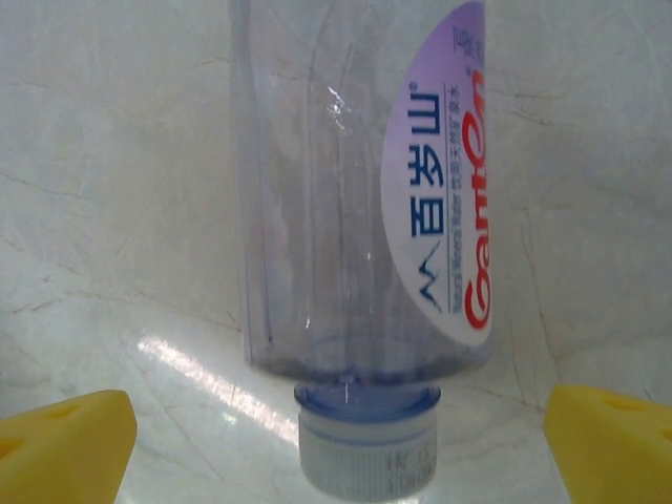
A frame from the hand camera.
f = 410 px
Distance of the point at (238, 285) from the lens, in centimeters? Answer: 13.1 cm
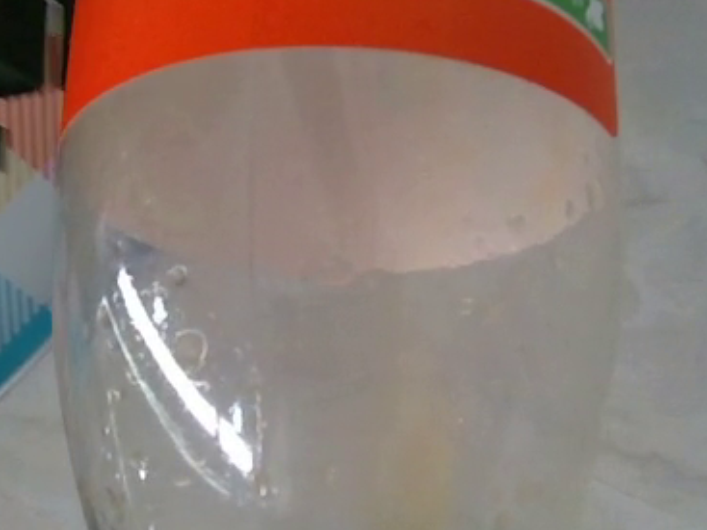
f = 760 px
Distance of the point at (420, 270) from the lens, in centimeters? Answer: 7.0 cm
